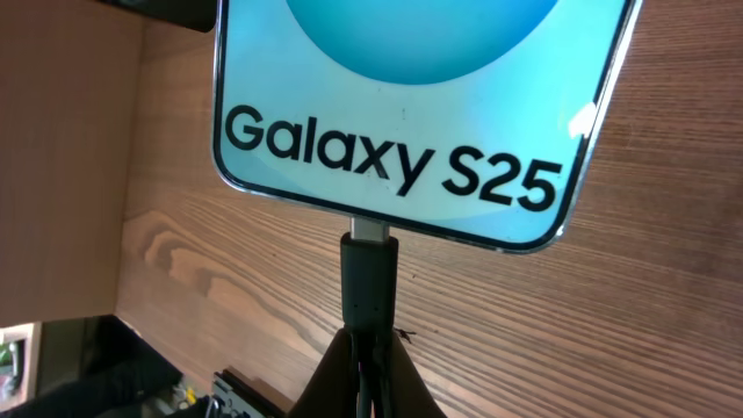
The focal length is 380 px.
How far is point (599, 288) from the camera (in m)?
0.266
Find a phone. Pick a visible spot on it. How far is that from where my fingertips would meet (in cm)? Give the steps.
Where the fingertips would meet: at (367, 346), depth ≈ 9.5 cm
Phone: at (411, 109), depth ≈ 6.5 cm
Ahead = object depth - fingertip depth = 6.5 - 9.5 = -3.0 cm
Right of the fingertips ≈ 0.8 cm
Down from the fingertips ≈ -5.2 cm
Straight-line distance = √(ahead² + right² + down²) = √((-3.0)² + 0.8² + (-5.2)²) = 6.1 cm
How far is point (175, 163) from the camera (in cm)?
63.6
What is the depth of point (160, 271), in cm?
65.7
